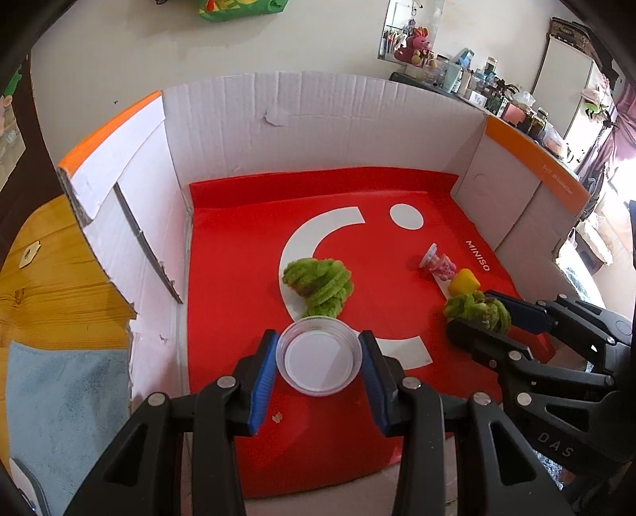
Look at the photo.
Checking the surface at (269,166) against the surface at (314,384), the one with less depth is the surface at (314,384).
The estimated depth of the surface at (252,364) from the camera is 89 mm.
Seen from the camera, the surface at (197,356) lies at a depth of 117 mm.
